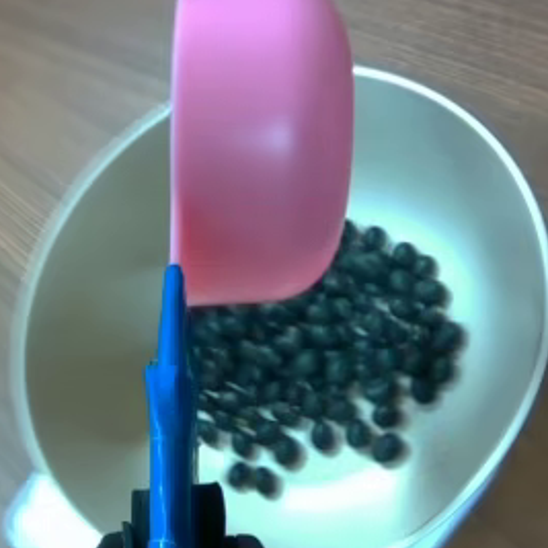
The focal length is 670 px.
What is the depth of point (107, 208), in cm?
25.4
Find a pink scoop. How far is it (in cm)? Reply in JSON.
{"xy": [261, 48], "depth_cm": 12.1}
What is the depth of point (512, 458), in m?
0.247
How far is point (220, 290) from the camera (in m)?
0.140
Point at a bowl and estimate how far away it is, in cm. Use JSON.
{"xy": [440, 187], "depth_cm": 21.7}
